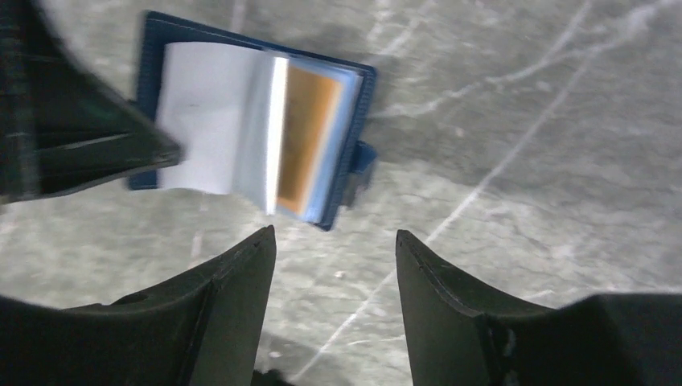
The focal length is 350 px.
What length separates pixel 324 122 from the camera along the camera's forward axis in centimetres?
19.3

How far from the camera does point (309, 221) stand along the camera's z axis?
213 mm

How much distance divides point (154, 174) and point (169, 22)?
91 millimetres

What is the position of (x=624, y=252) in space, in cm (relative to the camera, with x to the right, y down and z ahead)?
(17.6, 3.9, 22.0)

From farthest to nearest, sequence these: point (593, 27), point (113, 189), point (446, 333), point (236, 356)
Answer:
1. point (113, 189)
2. point (593, 27)
3. point (236, 356)
4. point (446, 333)

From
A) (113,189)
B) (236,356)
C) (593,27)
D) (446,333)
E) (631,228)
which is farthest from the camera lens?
(113,189)

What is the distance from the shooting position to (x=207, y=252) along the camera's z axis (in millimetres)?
277

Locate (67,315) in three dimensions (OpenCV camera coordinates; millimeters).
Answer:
(-34, 15, 42)

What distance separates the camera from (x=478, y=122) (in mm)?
218

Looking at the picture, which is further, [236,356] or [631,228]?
[631,228]

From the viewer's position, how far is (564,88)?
20.5 centimetres

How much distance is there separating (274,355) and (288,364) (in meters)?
0.014

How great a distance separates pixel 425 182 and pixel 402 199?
19 mm

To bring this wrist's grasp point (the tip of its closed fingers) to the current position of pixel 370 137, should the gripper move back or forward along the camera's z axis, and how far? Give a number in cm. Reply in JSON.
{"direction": "forward", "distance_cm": 8.4}

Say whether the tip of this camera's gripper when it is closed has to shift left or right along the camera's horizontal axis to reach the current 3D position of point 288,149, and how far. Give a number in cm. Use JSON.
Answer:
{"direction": "left", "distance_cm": 2.8}

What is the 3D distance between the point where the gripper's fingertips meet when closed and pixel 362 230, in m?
0.102

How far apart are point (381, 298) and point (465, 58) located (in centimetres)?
17.3

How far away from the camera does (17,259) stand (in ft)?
1.045

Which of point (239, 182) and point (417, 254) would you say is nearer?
point (417, 254)

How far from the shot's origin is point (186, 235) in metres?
0.278

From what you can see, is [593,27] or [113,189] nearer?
[593,27]

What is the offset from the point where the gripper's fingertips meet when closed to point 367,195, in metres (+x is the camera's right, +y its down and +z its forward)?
(0.019, -0.016, 0.093)

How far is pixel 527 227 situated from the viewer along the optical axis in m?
0.227

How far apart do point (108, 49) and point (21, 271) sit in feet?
0.754

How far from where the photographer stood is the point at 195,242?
0.911 feet

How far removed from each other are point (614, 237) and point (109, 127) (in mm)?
300

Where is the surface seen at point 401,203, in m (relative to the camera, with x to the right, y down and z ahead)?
(0.037, 0.008, 0.239)
